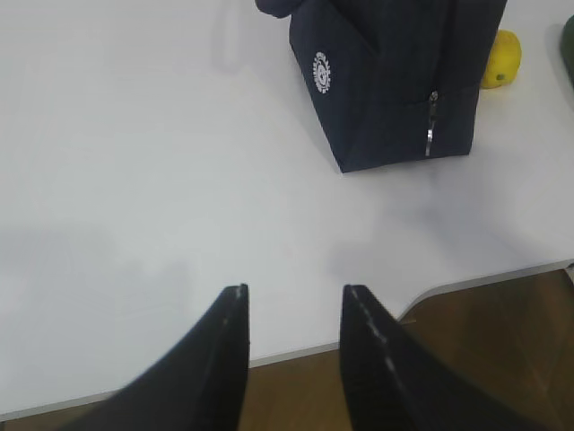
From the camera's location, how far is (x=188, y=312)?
354 millimetres

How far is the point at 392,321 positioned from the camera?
0.096 m

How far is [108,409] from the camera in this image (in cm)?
6.5

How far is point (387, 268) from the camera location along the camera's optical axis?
0.369 m

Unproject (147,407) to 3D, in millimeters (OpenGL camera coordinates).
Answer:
(-21, -30, -66)

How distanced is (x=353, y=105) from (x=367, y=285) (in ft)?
0.487

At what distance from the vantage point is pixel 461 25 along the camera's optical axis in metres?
0.306

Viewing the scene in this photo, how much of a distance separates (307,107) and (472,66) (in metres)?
0.181

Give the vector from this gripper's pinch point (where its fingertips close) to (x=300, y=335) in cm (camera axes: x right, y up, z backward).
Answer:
(0.8, -6.9, -22.2)

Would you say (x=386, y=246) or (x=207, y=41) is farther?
(x=207, y=41)

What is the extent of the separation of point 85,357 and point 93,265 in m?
0.076

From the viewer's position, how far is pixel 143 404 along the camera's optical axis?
6.7 cm

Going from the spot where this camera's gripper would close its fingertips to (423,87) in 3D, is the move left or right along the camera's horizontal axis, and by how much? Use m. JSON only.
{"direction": "right", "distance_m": 0.100}

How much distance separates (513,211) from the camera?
39.4 cm

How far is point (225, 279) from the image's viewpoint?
1.207ft

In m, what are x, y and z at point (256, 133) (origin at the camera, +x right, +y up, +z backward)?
(-0.032, 0.069, -0.454)

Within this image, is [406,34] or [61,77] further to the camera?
[61,77]

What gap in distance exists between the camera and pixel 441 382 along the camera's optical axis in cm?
7.4

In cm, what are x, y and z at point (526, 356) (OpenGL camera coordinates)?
(53.9, -35.0, -100.6)

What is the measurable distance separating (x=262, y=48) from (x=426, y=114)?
250 mm

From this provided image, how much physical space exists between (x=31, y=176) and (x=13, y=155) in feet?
0.119

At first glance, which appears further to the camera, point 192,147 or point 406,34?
point 192,147

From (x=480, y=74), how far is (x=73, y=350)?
1.248ft

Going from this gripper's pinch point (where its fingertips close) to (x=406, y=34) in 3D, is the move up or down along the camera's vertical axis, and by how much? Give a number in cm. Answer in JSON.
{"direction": "up", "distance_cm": 14.9}

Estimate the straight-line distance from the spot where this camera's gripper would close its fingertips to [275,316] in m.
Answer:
0.238
